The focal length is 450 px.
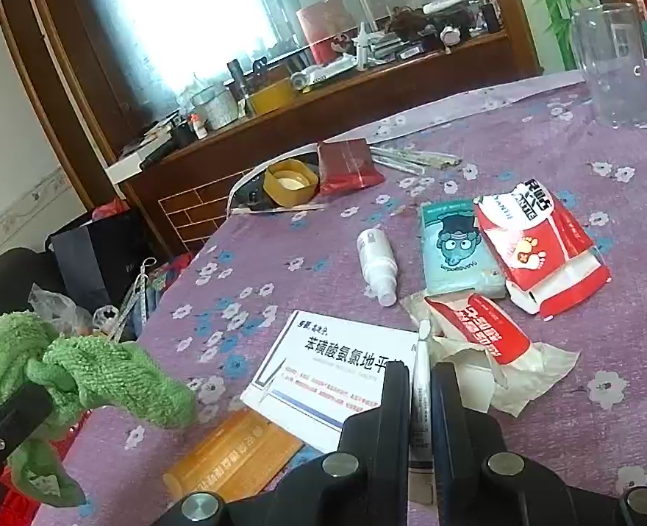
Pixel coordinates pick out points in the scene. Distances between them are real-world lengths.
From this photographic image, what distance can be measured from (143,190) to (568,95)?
48.38 inches

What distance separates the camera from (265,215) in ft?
2.200

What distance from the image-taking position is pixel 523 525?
5.8 centimetres

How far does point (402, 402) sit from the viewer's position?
101mm

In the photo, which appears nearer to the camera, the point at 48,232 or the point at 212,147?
the point at 212,147

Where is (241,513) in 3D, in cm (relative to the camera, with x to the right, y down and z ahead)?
(-1.7, 4.5, 7.2)

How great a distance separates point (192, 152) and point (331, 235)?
0.796 meters

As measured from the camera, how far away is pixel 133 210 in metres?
1.392

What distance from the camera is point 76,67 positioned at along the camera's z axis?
121.3cm

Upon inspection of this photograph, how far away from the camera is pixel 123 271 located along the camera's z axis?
1336 mm

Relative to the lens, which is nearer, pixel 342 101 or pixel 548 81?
pixel 548 81

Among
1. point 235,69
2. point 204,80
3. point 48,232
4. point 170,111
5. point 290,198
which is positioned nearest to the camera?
point 290,198

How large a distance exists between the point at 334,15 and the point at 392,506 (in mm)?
1160

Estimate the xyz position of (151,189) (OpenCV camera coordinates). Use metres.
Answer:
(-0.551, -0.224, 1.342)

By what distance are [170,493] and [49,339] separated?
0.155 metres

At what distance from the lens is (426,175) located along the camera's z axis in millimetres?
553

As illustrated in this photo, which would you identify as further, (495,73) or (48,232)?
(48,232)

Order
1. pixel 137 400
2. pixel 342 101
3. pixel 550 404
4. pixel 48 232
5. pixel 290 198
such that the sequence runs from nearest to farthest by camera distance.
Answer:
1. pixel 137 400
2. pixel 550 404
3. pixel 290 198
4. pixel 342 101
5. pixel 48 232

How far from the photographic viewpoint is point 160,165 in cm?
124.5

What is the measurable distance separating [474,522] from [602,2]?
3.750 ft

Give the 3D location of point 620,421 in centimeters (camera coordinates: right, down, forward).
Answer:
(15.1, 8.6, 18.9)

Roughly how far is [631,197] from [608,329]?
0.168m

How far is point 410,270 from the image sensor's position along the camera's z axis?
39.3 cm
